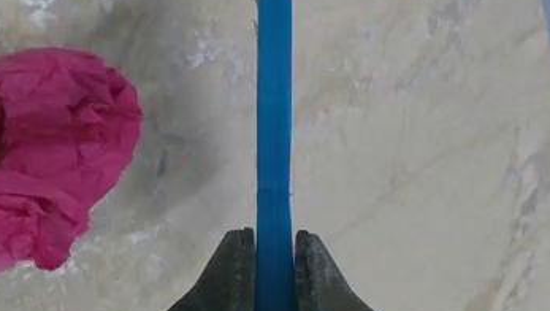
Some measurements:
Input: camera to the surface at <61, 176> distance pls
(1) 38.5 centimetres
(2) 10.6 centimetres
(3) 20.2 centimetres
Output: 3
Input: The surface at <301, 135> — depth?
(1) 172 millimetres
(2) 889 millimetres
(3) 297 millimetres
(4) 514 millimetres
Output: 3
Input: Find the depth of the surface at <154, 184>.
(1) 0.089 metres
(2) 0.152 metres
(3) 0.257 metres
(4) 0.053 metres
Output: 3
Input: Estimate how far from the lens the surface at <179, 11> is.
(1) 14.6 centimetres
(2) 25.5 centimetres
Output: 2
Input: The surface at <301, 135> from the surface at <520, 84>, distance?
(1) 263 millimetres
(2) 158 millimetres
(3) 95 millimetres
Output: 2
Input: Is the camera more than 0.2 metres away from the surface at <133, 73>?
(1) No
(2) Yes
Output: 2
